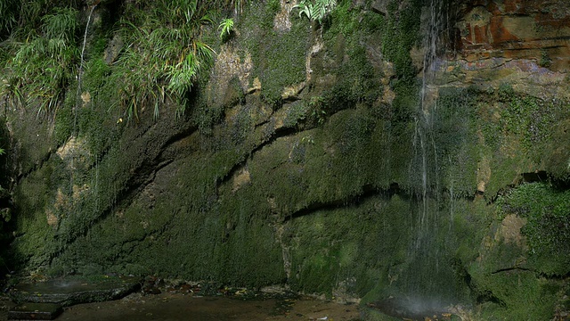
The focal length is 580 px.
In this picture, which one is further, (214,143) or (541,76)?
(214,143)

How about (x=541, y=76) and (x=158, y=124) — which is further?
(x=158, y=124)

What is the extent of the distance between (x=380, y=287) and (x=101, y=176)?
3.32 metres

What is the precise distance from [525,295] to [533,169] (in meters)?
1.11

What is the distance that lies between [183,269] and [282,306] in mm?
1318

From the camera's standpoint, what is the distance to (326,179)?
598 cm

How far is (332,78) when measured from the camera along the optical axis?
5.87m

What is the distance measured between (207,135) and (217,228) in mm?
1019

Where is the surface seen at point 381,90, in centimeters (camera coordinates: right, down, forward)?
(97, -70, 582)

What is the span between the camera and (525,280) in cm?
486

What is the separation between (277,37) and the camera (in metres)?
6.12

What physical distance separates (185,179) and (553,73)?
151 inches

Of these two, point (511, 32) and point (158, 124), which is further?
point (158, 124)

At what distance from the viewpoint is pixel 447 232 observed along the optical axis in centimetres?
562

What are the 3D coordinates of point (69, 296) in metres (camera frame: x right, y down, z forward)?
(-2.17, 1.36, 5.81)

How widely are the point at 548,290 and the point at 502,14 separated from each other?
2.51m

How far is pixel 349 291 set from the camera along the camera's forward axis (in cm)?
593

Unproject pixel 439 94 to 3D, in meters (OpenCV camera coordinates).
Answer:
(1.53, -0.65, 5.73)

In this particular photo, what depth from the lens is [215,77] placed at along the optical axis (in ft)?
20.6

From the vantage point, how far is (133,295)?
6070mm

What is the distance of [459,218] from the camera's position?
5.57 meters
